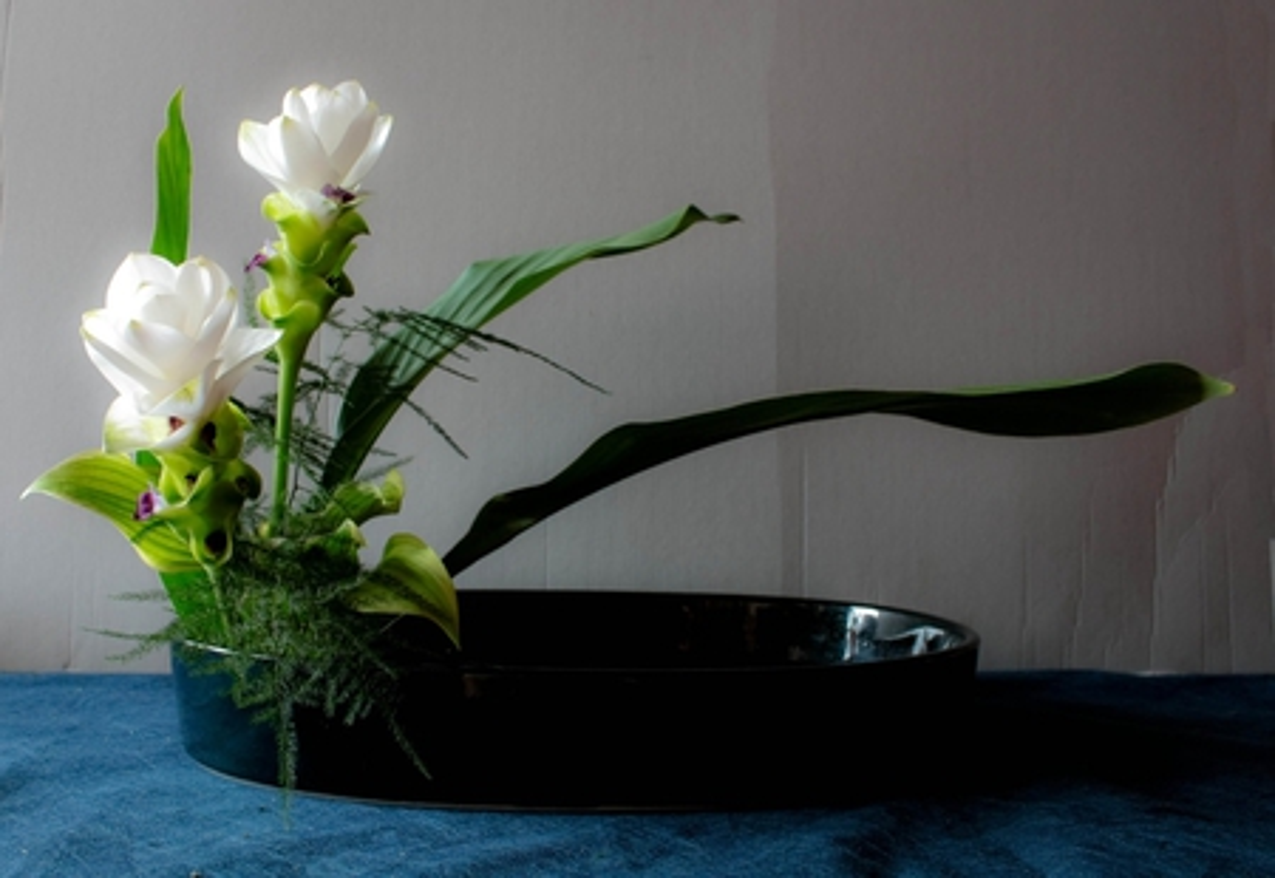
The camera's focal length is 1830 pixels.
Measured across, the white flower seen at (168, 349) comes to 7.6 centimetres.
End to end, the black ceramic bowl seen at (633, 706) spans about 32.7 centimetres.
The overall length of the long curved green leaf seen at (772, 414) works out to 37.7 centimetres.
